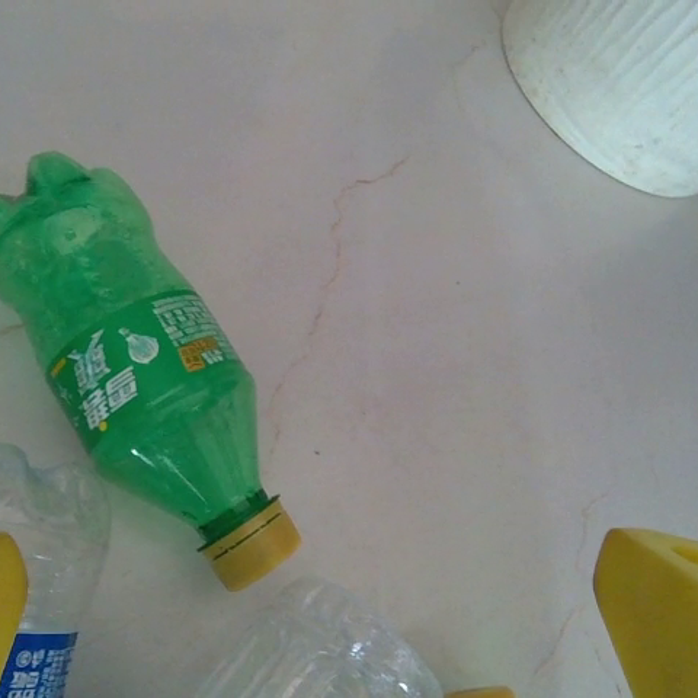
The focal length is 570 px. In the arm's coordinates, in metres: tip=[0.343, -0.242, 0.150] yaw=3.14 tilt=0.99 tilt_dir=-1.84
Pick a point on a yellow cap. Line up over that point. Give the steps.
Yellow cap: pixel (261, 544)
Where the gripper would land: (175, 611)
Gap right in the image ≈ 0.019 m
Gap up in the image ≈ 0.018 m
Image right, in the arm's axes = (cos(yaw), sin(yaw)) = (cos(3.14), sin(3.14)) = (-1.000, 0.002)
Image up, in the arm's axes = (-sin(yaw), cos(yaw)) = (-0.002, -1.000)
Move = gap right × image right + gap up × image up = 0.019 × (-1.000, 0.002) + 0.018 × (-0.002, -1.000) = (-0.019, -0.018) m
Target = tip + move = (0.343, -0.242) + (-0.019, -0.018) = (0.324, -0.260) m
Distance to move = √((-0.019)² + (-0.018)²) = 0.026 m
Lined up already (within 0.02 m)? 0.026 ≥ 0.02, so no
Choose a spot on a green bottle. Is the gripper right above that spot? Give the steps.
Green bottle: pixel (154, 388)
Where the gripper would land: (175, 611)
Gap right in the image ≈ -0.021 m
Gap up in the image ≈ 0.058 m
Image right, in the arm's axes = (cos(yaw), sin(yaw)) = (cos(3.14), sin(3.14)) = (-1.000, 0.002)
Image up, in the arm's axes = (-sin(yaw), cos(yaw)) = (-0.002, -1.000)
Move = gap right × image right + gap up × image up = -0.021 × (-1.000, 0.002) + 0.058 × (-0.002, -1.000) = (0.021, -0.058) m
Target = tip + move = (0.343, -0.242) + (0.021, -0.058) = (0.364, -0.300) m
Distance to move = √(0.021² + (-0.058)²) = 0.062 m
Lined up (within 0.02 m)? 0.062 ≥ 0.02, so no
